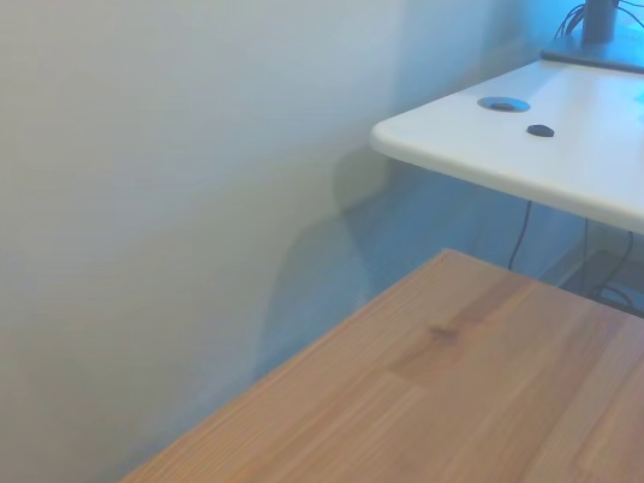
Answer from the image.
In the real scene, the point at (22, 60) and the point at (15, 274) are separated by 19 centimeters, point to point.
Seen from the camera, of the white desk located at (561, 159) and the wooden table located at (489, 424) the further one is the white desk.
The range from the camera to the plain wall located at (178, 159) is 77 centimeters.
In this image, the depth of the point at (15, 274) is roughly 67 centimeters.
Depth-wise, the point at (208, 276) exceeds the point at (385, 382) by 40 centimeters.
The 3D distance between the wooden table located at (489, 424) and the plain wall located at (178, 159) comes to 45 centimeters.
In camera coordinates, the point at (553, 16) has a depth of 138 centimeters.
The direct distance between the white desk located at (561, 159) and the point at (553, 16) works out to 65 centimeters.
